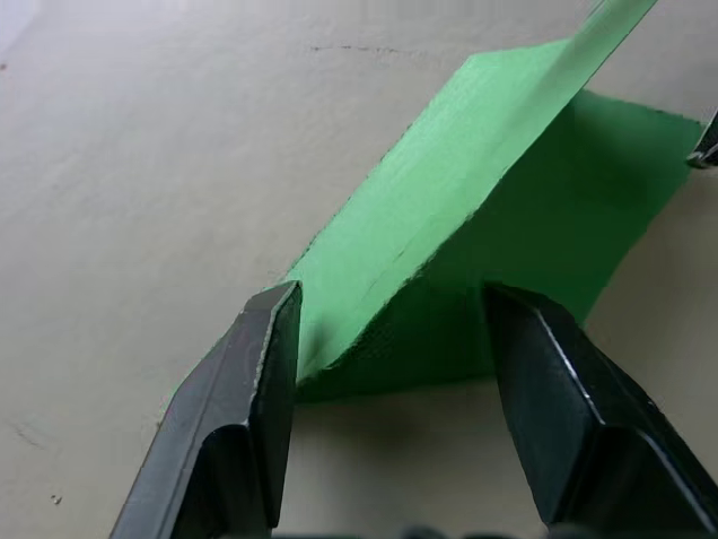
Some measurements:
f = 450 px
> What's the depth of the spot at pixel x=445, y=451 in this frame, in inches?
3.7 inches
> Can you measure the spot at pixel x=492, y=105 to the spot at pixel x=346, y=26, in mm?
74 millimeters
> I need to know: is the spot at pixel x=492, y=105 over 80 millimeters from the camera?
yes
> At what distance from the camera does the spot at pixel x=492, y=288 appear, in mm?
85 millimeters
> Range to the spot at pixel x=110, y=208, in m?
0.145 meters
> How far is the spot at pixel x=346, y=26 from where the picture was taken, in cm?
16.4 centimeters
